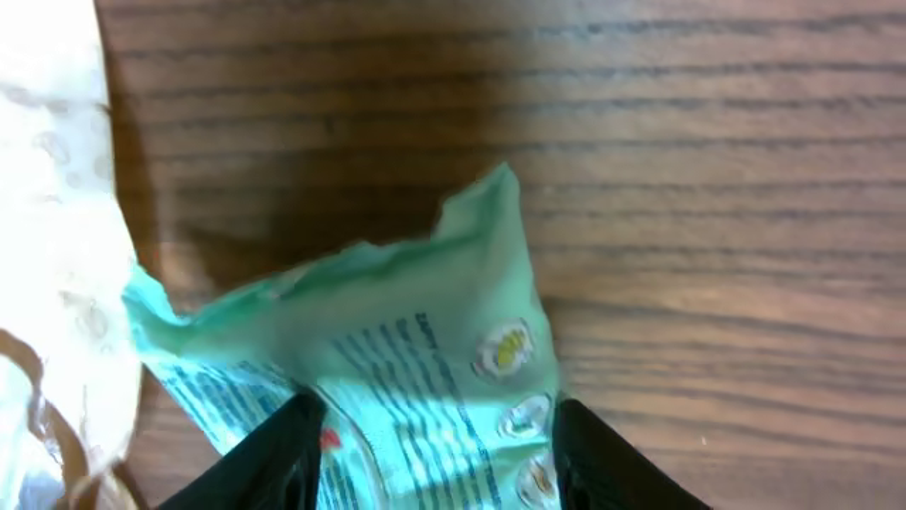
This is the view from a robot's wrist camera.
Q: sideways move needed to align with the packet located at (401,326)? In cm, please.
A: left: 0.8 cm
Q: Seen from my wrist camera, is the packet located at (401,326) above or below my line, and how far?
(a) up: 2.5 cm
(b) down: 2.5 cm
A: a
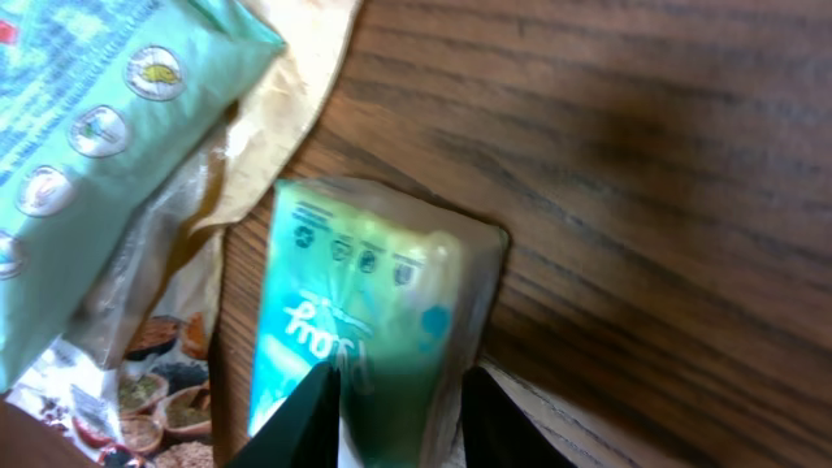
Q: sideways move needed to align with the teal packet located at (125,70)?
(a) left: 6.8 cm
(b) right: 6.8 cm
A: a
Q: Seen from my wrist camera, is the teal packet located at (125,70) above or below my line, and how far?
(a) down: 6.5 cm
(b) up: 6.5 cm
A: b
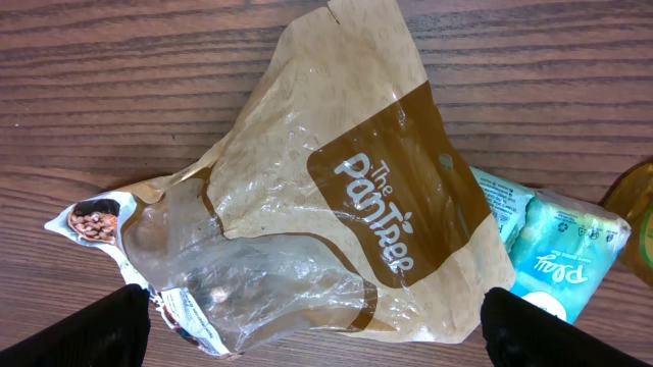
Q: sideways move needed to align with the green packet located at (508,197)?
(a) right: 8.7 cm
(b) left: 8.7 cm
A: a
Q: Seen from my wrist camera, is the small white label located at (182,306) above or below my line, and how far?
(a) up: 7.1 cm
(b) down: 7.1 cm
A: b
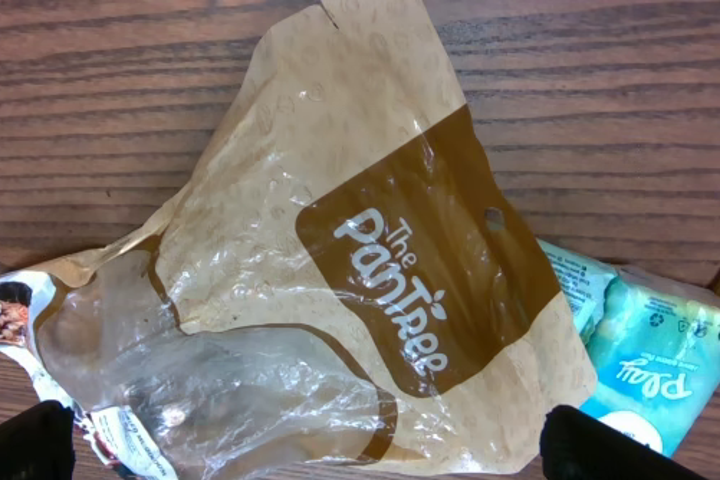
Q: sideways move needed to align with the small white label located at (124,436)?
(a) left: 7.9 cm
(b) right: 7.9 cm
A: a
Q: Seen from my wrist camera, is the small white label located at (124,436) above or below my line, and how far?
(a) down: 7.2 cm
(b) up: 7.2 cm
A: a
